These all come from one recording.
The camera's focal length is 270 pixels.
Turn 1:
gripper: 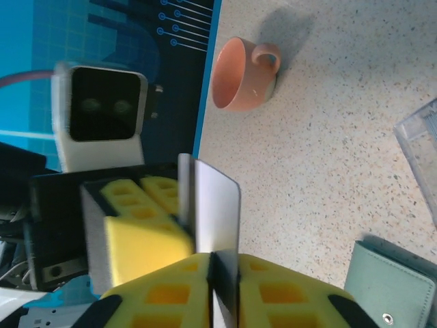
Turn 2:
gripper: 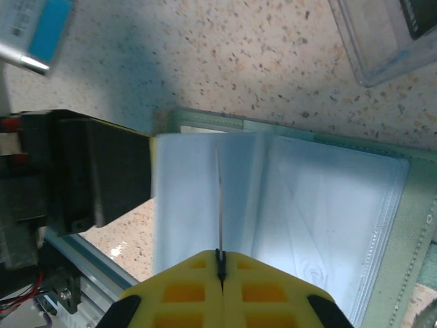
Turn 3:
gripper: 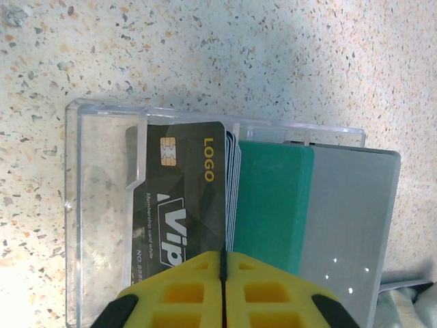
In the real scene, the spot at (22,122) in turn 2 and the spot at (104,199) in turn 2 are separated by 54 mm, point to point.
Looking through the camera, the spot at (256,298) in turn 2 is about 71 mm away.
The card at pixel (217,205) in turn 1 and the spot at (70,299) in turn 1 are 749 mm apart.
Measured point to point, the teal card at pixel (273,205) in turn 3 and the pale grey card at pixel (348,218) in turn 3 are 40 mm apart.
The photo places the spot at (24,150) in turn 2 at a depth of 113 mm.
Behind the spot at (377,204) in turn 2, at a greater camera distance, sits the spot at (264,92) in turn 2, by 20 mm.
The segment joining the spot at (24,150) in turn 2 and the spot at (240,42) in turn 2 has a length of 121 mm.
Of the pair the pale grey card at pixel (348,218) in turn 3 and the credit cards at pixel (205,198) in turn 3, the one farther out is the pale grey card.
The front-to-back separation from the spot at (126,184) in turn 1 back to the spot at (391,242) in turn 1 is 114 mm.
